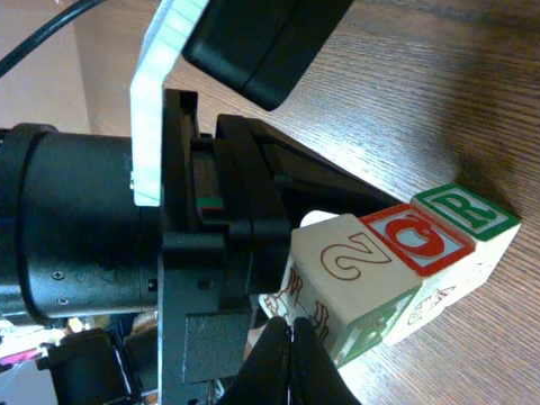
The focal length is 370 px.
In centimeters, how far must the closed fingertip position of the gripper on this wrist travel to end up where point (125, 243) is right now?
5.0

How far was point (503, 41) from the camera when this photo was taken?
12.0 centimetres

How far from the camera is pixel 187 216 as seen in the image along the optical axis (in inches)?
3.20

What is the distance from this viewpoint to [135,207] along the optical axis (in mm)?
100

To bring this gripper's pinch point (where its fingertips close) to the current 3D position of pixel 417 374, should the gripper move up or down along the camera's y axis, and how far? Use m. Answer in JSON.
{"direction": "down", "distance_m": 0.053}

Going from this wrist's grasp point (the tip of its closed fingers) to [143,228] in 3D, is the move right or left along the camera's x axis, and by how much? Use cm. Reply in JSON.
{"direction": "left", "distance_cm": 3.9}

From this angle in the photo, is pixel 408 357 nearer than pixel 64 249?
No

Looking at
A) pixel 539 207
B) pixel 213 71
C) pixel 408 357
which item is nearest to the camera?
pixel 213 71

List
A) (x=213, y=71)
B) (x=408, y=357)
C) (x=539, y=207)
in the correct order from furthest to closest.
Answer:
(x=408, y=357) > (x=539, y=207) > (x=213, y=71)

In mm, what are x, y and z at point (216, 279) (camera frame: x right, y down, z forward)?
(-12, 17, 83)

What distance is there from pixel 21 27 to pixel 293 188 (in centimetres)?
73.5

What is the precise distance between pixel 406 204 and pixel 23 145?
0.118 m

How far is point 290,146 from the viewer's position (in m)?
0.127

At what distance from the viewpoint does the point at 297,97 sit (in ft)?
0.700

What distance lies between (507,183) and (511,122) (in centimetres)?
2.2

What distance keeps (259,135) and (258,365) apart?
0.250 ft

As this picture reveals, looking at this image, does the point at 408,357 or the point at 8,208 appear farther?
the point at 408,357

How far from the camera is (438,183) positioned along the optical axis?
15.0 cm

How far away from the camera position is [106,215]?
0.323 ft

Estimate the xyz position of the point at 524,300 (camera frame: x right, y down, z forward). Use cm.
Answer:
(9.6, 3.7, 13.1)

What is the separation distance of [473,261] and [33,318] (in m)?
0.133

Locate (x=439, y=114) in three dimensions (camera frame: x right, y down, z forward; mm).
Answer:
(69, -36, 144)

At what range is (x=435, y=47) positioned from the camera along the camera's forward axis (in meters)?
0.139

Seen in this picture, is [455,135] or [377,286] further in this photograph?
[455,135]

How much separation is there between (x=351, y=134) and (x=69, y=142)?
12.8cm

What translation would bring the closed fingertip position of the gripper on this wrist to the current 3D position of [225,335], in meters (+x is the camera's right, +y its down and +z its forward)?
(-0.016, 0.000, 0.000)

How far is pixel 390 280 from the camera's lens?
0.316ft
